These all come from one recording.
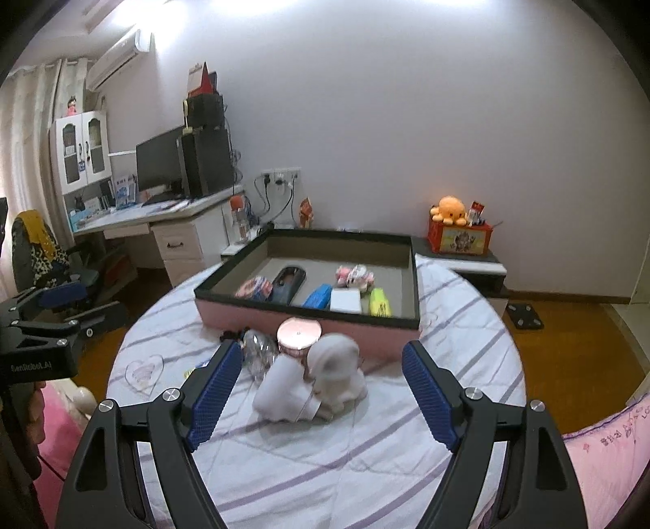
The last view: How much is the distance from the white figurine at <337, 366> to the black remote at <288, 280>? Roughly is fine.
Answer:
Roughly 8 in.
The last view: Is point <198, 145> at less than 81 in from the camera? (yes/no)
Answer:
Yes
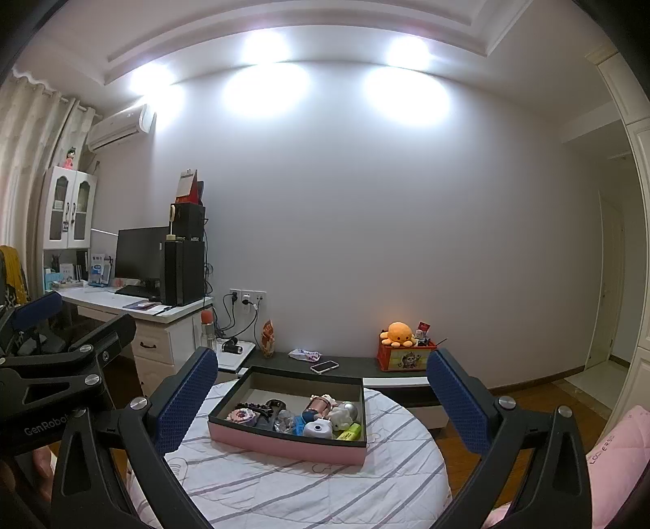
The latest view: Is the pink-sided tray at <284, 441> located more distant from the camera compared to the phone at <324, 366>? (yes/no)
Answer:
No
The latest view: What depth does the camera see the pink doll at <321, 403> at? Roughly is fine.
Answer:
Close to 19 in.
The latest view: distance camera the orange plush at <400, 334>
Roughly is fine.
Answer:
The depth is 52 in.
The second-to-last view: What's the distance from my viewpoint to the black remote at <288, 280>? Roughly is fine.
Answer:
It's 15 in away.
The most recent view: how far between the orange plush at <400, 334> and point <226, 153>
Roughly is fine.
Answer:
That's roughly 62 in.
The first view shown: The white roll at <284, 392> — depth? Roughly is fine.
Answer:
8 in from the camera.
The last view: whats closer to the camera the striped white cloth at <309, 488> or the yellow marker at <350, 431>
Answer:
That's the striped white cloth.
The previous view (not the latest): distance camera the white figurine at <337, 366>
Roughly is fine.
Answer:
The white figurine at <337, 366> sits about 8 in away.
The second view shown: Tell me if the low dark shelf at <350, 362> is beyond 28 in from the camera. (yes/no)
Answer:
Yes
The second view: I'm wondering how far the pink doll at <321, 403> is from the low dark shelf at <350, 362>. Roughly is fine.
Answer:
I'd say 41 in.
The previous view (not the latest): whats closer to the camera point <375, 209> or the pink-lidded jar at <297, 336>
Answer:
I'd say the pink-lidded jar at <297, 336>.
